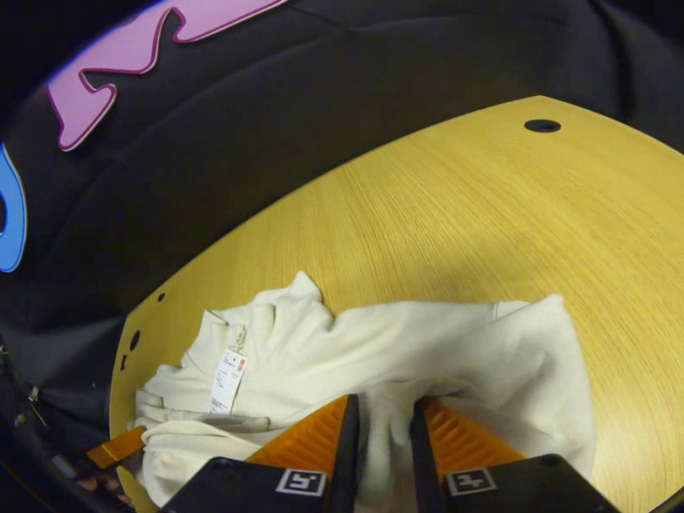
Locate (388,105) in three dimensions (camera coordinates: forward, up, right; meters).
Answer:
(0.368, 0.266, 0.063)

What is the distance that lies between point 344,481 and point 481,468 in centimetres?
4.3

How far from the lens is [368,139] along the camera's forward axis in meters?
0.42

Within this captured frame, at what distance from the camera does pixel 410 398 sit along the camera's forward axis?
116mm

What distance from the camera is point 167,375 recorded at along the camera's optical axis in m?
0.28

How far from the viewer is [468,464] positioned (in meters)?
0.06

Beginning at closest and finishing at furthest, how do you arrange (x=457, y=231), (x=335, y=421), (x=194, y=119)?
(x=335, y=421) → (x=457, y=231) → (x=194, y=119)

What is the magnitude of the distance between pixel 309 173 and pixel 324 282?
0.25 meters

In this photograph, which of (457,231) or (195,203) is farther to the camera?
(195,203)

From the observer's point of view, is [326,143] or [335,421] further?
[326,143]

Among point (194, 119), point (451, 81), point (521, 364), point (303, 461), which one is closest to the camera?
point (303, 461)

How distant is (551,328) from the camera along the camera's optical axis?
0.12 metres

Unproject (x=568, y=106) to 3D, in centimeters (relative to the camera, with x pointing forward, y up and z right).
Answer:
(30.3, 32.7, 38.6)

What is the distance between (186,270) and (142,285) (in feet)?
0.45

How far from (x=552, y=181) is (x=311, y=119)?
12.75 inches

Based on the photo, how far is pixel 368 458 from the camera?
8.9 cm

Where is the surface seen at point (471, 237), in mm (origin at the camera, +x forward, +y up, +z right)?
(226, 21, 113)

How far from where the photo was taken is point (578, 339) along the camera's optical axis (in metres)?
0.12

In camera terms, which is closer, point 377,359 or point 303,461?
point 303,461

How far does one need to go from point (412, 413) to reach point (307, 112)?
40.4cm

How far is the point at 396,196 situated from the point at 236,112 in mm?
251

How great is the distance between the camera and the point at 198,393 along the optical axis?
0.25 meters

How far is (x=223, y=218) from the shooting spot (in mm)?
461
